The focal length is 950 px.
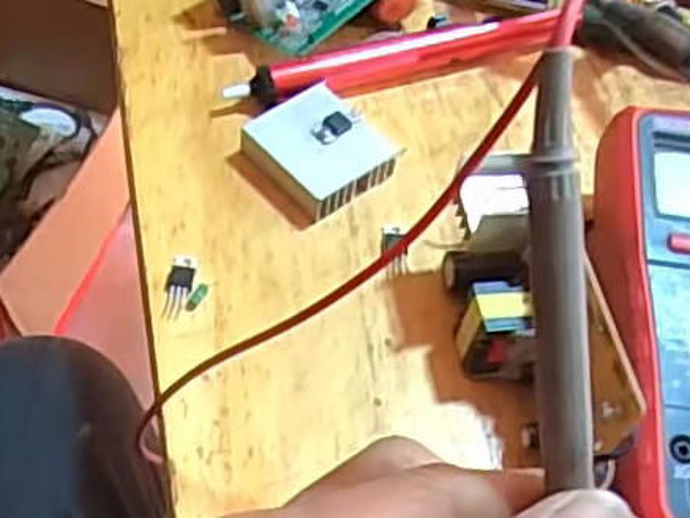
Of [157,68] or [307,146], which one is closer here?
[307,146]

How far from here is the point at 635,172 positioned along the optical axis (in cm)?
37.7

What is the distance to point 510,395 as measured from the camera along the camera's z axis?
366mm

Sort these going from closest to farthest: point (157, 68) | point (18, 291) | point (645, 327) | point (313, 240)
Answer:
point (645, 327) → point (313, 240) → point (157, 68) → point (18, 291)

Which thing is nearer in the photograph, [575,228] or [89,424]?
[575,228]

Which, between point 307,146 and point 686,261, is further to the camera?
point 307,146

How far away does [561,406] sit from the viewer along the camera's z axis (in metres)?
0.20

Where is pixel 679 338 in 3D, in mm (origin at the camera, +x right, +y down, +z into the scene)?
(119, 28, 343)

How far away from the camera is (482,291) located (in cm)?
35.6

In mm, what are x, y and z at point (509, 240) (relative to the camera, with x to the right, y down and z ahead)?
(62, -7, 362)

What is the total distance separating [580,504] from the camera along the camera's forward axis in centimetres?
19.3

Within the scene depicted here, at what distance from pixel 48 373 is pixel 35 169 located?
0.67 m

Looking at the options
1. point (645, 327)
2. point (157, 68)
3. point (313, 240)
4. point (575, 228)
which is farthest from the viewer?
point (157, 68)

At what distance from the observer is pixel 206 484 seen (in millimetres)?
338

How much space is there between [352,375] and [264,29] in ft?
0.60

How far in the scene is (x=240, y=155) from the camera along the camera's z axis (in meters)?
0.43

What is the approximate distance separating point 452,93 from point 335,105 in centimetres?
6.8

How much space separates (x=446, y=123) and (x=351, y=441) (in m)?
0.17

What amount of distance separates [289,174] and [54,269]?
0.48 m

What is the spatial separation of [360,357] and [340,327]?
1.5cm

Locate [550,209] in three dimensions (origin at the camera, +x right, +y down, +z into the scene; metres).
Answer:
(0.040, -0.010, 0.188)

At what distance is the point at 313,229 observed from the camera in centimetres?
40.7

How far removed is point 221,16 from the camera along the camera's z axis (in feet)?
1.56
